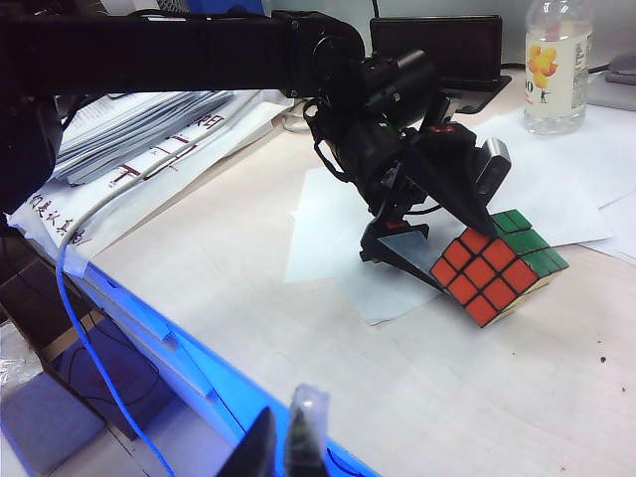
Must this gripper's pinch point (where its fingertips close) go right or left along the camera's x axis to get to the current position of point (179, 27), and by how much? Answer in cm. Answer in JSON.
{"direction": "left", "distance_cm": 9.2}

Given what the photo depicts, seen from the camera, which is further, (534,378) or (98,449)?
(98,449)

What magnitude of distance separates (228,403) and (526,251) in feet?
2.252

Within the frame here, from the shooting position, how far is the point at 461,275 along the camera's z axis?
0.337m

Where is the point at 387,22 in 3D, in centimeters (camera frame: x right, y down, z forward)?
(10.2, -34.6, 73.2)

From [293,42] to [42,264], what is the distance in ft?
3.816

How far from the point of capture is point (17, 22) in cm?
27.5

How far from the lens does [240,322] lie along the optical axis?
427 millimetres

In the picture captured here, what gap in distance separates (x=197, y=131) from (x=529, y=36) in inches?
18.99

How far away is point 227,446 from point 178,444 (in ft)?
0.488

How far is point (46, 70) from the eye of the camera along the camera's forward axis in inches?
11.74

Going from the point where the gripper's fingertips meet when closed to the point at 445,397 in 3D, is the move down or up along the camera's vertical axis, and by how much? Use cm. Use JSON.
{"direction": "down", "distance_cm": 7.6}

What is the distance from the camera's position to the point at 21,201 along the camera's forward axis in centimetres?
32.8

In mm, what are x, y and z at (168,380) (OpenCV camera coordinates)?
(-412, 379, 1203)

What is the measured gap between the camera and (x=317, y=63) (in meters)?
0.357

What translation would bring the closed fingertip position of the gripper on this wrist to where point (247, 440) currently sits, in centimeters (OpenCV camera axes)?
(-0.5, 0.0, -1.4)

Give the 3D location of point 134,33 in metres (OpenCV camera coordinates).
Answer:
(-0.128, -0.138, 0.308)

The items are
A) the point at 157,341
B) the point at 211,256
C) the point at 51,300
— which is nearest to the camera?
the point at 211,256

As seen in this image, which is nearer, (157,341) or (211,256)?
(211,256)

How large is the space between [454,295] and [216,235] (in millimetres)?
310

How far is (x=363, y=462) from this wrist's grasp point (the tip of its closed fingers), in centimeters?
23.8

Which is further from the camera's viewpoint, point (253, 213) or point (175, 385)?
point (175, 385)

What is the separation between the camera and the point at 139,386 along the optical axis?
124.0cm

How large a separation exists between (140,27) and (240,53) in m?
0.070

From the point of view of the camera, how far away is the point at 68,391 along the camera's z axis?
3.818 ft

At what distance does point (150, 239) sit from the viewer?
1.890ft

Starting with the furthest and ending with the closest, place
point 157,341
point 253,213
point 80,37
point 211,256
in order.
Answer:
point 157,341 → point 253,213 → point 211,256 → point 80,37
